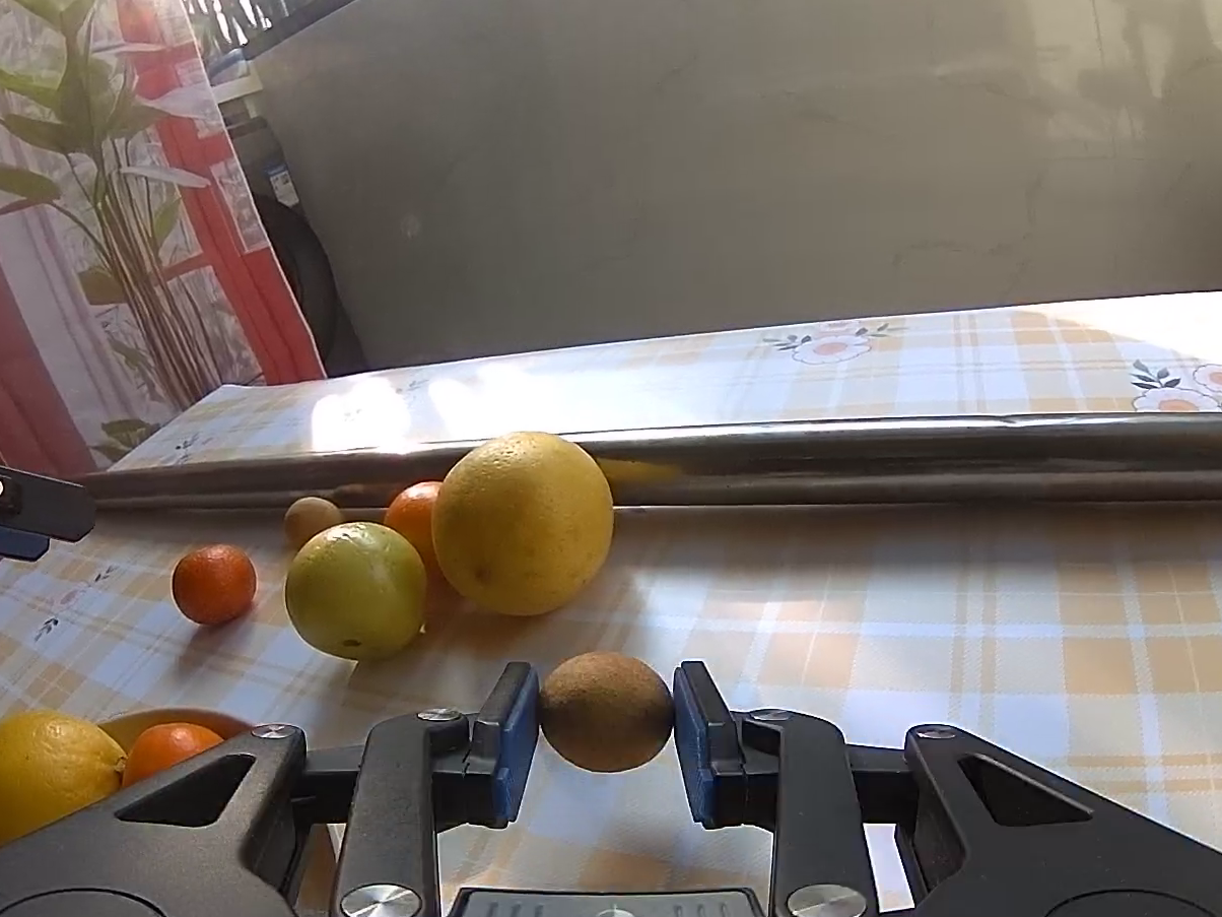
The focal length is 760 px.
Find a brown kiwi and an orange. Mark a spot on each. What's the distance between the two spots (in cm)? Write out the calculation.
Brown kiwi: pixel (603, 705), depth ≈ 13.1 cm
Orange: pixel (214, 581), depth ≈ 28.1 cm
Difference in the image plane ≈ 16.0 cm
Depth difference = 28.1 − 13.1 = 15.0 cm
Straight-line distance = √(difference in the image plane² + depth difference²) = √(16.0² + 15.0²) = 21.9 cm
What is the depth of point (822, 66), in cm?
108.6
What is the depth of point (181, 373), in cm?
92.2
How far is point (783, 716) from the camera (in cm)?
10.1
